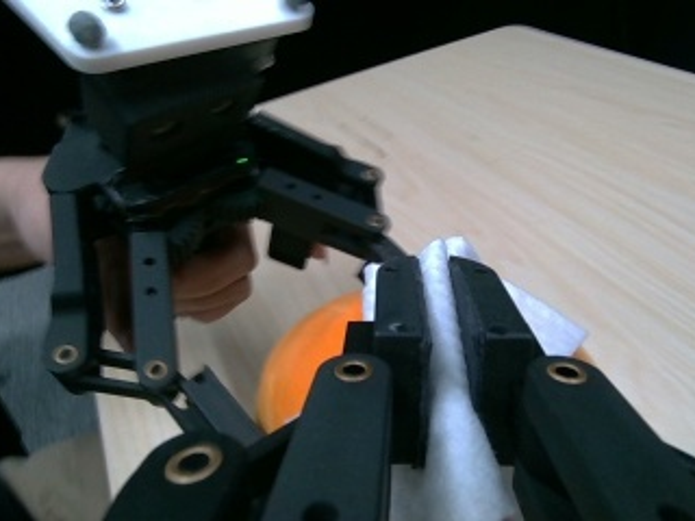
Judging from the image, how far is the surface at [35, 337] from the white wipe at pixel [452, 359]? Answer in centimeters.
148.0
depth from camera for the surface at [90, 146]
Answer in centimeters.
15.5
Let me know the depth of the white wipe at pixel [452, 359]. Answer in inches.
3.4
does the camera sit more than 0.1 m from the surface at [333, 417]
no
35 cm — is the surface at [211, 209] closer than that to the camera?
yes
